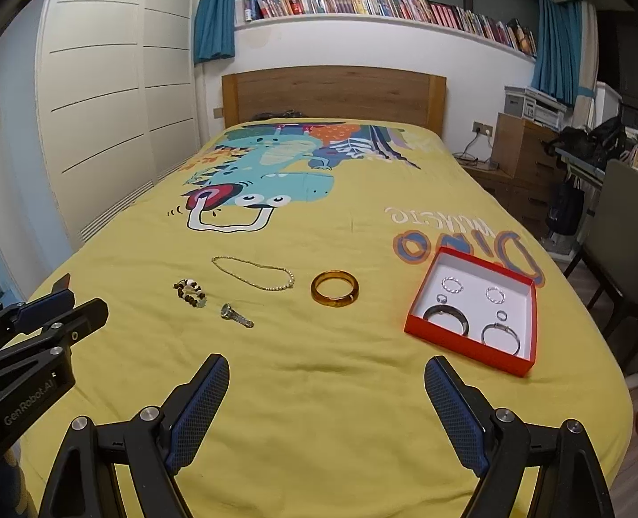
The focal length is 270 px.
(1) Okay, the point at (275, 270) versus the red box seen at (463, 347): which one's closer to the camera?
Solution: Pretty sure it's the red box seen at (463, 347).
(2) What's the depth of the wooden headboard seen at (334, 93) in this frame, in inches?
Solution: It's roughly 64.1 in from the lens.
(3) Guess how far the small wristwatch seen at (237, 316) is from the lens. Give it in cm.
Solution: Somewhere near 40.5 cm.
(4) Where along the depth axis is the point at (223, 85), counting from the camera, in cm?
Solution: Around 164.2 cm.
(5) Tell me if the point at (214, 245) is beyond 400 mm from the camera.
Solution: Yes
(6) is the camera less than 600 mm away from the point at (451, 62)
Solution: No
